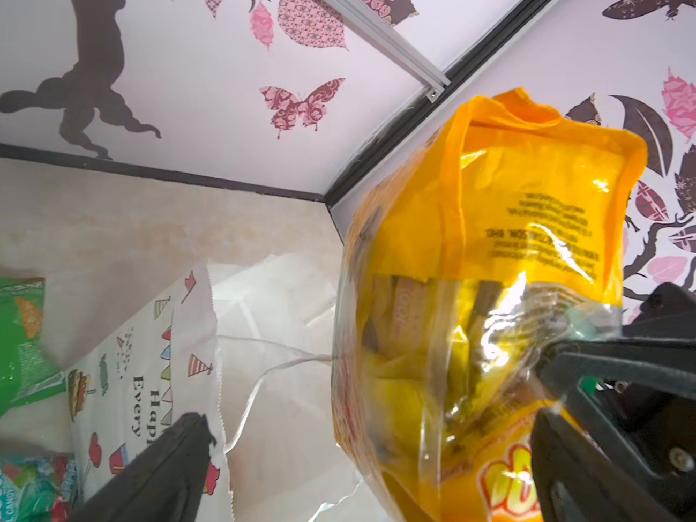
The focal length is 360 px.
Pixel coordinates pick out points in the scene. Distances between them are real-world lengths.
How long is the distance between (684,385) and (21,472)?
48.2 centimetres

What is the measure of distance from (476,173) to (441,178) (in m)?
0.014

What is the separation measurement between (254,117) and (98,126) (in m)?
0.255

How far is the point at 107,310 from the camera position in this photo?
501 millimetres

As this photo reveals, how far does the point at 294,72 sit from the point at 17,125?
1.376ft

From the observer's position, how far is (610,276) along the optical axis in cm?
11.6

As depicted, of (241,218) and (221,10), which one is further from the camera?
(241,218)

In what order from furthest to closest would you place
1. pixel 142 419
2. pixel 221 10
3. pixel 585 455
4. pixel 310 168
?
pixel 310 168
pixel 221 10
pixel 142 419
pixel 585 455

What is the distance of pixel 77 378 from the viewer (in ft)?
1.339

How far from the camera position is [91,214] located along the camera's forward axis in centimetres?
54.5

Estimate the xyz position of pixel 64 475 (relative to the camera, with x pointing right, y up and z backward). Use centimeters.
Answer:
(-27.6, -19.3, -38.4)

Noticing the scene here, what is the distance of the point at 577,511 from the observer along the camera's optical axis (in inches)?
2.83

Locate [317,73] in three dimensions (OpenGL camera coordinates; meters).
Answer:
(-0.058, 0.343, -0.675)

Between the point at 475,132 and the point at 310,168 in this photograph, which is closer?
the point at 475,132

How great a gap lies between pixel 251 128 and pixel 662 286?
71.0 cm

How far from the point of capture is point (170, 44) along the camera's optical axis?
1.691ft

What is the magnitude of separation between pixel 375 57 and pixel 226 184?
0.405 metres

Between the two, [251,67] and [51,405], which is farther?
[251,67]

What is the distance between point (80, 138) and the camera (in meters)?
0.577

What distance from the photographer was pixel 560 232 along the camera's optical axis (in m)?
0.108

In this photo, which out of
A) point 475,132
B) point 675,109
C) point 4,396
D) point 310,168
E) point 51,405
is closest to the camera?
point 475,132

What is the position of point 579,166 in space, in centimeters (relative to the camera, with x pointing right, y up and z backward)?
(7.7, 2.9, -11.3)

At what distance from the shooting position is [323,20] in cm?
57.6
